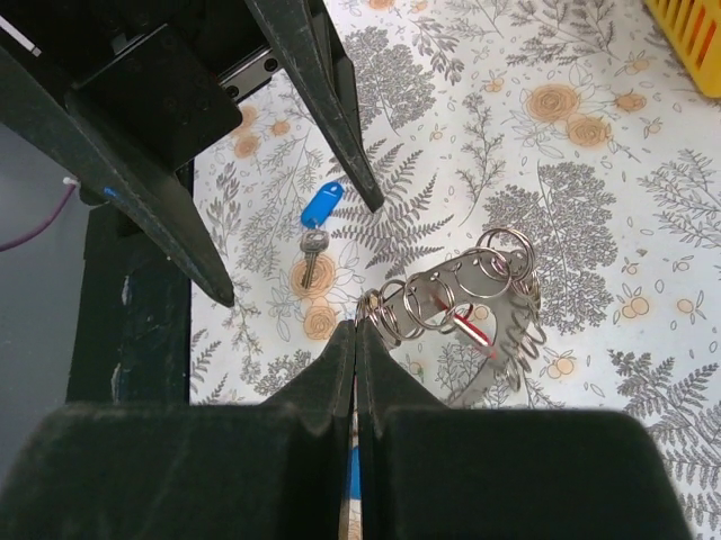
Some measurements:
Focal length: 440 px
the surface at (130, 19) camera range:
144 mm
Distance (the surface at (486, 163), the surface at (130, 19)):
269 mm
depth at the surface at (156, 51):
154 mm
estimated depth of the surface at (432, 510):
29 mm
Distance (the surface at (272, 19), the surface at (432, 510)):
137 mm
